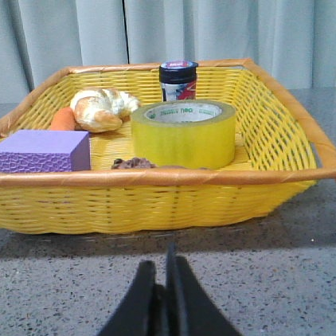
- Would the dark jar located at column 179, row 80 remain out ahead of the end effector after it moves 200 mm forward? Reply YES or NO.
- YES.
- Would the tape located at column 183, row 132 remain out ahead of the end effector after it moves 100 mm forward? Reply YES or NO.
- YES.
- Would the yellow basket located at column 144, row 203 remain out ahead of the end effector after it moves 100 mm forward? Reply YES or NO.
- YES.
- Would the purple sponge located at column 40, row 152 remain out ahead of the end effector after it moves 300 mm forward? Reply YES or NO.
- NO.
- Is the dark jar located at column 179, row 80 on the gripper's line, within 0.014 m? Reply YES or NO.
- NO.
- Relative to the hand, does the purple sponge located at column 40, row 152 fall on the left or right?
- Left.
